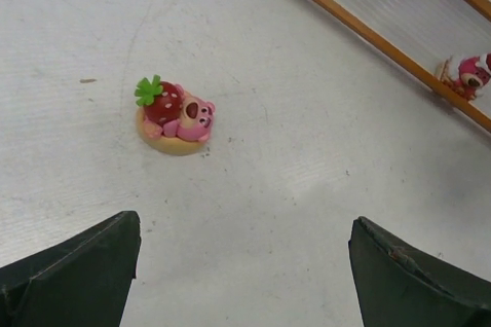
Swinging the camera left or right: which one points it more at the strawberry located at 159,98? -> left
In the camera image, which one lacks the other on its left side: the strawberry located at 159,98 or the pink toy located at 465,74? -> the strawberry
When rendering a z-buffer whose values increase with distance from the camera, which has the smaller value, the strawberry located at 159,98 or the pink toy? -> the strawberry
